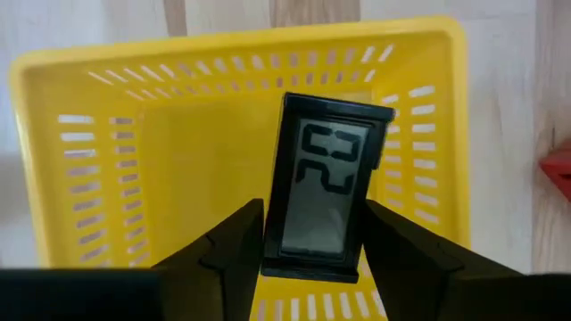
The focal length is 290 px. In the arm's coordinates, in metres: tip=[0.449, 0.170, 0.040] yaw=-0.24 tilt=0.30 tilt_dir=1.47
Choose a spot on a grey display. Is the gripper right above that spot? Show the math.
Grey display: pixel (330, 141)
Where the gripper would land: (314, 211)
Error right in the picture: about 0.004 m
Error up in the picture: about 0.027 m
Picture right, in the arm's axes = (cos(yaw), sin(yaw)) = (cos(-0.24), sin(-0.24)) = (0.971, -0.238)
Picture up, in the arm's axes = (-sin(yaw), cos(yaw)) = (0.238, 0.971)
Move = error right * picture right + error up * picture up = 0.004 * (0.971, -0.238) + 0.027 * (0.238, 0.971) = (0.010, 0.025) m
New position = tip + move = (0.449, 0.170) + (0.010, 0.025) = (0.459, 0.195) m
Length of the move = sqrt(0.010^2 + 0.025^2) = 0.027 m
Lined up (within 0.02 m)? 0.027 >= 0.02, so no
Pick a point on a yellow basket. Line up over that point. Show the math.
Yellow basket: pixel (149, 115)
Where the gripper would land: (314, 211)
Error right in the picture: about -0.084 m
Error up in the picture: about 0.041 m
Picture right, in the arm's axes = (cos(yaw), sin(yaw)) = (cos(-0.24), sin(-0.24)) = (0.971, -0.238)
Picture up, in the arm's axes = (-sin(yaw), cos(yaw)) = (0.238, 0.971)
Move = error right * picture right + error up * picture up = -0.084 * (0.971, -0.238) + 0.041 * (0.238, 0.971) = (-0.072, 0.060) m
New position = tip + move = (0.449, 0.170) + (-0.072, 0.060) = (0.377, 0.230) m
Length of the move = sqrt((-0.072)^2 + 0.060^2) = 0.094 m
Already lined up (within 0.02 m)? 0.094 >= 0.02, so no
